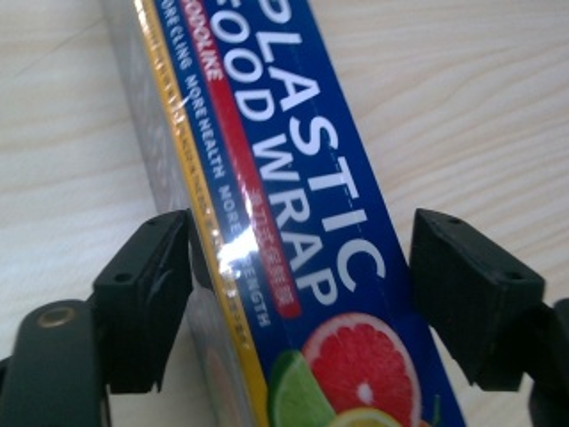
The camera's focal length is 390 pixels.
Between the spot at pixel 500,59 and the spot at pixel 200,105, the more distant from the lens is the spot at pixel 500,59.
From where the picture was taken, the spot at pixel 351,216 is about 8.6 cm away.
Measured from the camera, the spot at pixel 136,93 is 11.9 cm away.
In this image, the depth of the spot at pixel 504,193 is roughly 19.1 cm.
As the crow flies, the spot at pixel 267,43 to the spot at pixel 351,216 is 4.4 cm.
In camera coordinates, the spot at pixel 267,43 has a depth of 8.9 cm.
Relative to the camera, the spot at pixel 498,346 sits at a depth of 7.0 cm.
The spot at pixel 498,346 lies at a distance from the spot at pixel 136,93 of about 11.5 cm.
